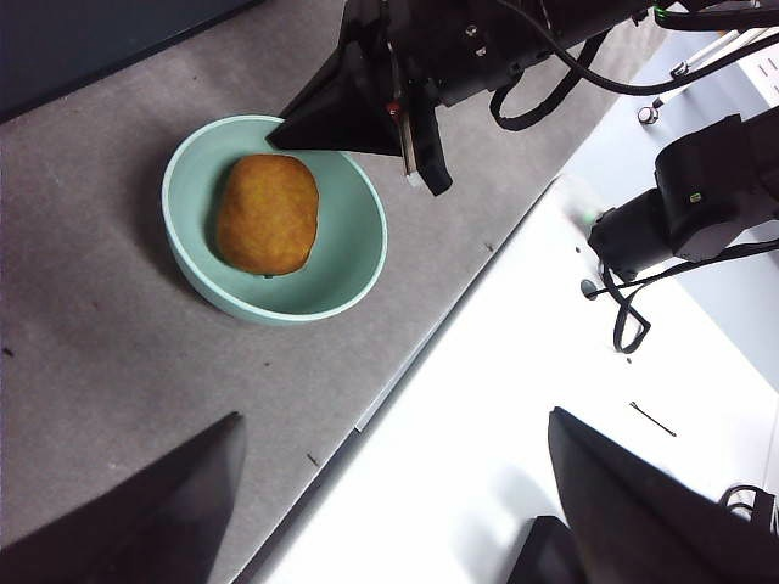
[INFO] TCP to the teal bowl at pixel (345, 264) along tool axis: 21.0 cm
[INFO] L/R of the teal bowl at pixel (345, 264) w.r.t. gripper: left
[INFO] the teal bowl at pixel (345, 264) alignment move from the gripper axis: 3.3 cm left and 2.9 cm down
